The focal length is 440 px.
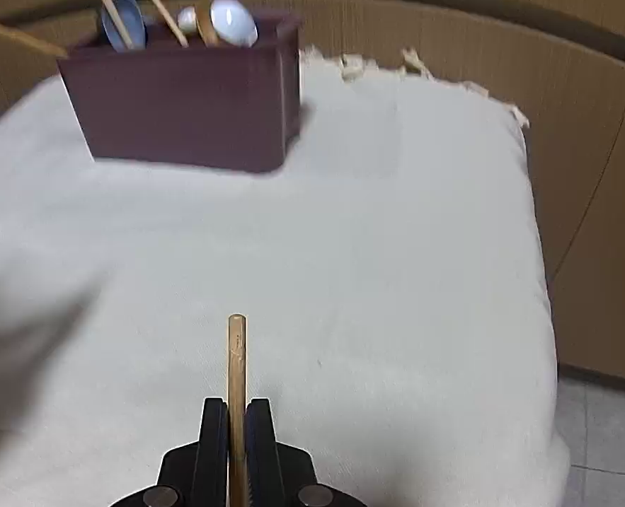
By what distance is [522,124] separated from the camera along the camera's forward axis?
1.319 feet

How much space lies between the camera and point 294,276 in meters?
0.25

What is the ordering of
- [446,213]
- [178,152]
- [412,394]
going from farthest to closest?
1. [178,152]
2. [446,213]
3. [412,394]

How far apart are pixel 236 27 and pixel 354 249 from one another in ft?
0.60

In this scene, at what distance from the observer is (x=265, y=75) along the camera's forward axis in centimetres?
26.8

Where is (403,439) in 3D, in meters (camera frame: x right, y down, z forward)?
(0.045, 0.084, 0.187)

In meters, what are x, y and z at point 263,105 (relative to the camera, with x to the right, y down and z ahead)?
(-0.030, -0.101, 0.283)

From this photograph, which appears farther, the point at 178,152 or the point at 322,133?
the point at 322,133

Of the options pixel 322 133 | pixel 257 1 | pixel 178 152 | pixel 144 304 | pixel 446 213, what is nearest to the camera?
pixel 144 304

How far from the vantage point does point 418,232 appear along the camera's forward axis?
281 millimetres

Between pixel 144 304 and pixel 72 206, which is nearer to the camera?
pixel 144 304

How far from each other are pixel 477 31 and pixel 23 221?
453mm

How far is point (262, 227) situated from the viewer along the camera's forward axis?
0.28m

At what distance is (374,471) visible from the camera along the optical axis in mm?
176

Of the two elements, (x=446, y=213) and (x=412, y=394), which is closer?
(x=412, y=394)

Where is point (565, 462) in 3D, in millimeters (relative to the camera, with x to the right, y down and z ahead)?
(137, 101, 180)

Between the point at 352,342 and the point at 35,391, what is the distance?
0.18 metres

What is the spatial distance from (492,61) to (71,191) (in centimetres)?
41.9

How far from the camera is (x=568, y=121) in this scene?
40.4 cm

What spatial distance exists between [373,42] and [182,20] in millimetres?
207

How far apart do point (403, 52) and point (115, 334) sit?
382mm

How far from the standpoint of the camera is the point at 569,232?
500 mm

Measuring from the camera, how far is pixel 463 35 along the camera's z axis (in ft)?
1.26
